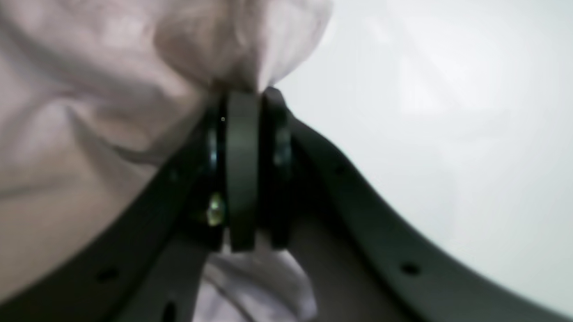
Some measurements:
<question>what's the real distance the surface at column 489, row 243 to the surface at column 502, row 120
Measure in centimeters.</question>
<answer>6.5 centimeters</answer>
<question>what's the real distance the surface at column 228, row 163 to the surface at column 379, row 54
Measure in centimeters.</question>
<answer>12.2 centimeters</answer>
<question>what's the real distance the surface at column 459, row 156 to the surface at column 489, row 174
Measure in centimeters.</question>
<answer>2.0 centimeters</answer>
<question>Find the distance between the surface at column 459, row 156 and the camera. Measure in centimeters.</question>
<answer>20.4 centimeters</answer>
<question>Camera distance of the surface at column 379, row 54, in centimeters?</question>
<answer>18.7 centimeters</answer>
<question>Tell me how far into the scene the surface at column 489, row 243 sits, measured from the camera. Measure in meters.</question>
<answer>0.216 meters</answer>
